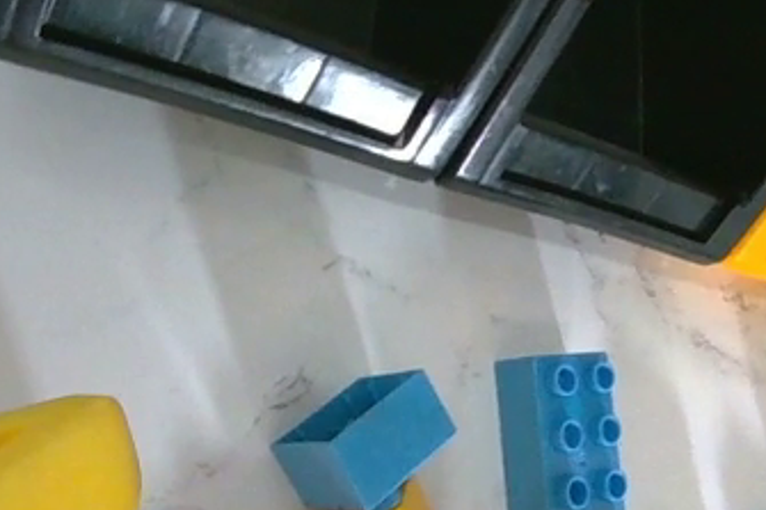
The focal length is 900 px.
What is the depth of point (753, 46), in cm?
31.3
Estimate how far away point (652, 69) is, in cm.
34.9
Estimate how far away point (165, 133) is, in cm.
23.2
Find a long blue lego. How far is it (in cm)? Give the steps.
Location: (563, 460)
Edges: (505, 471), (621, 462)
Span in pixels = √((621 - 505)² + (471 - 462)²) = 116 px
True span ≈ 3.6 cm
Distance from the camera = focal length × true span / span in pixels = 900 × 3.6 / 116 = 27.9 cm
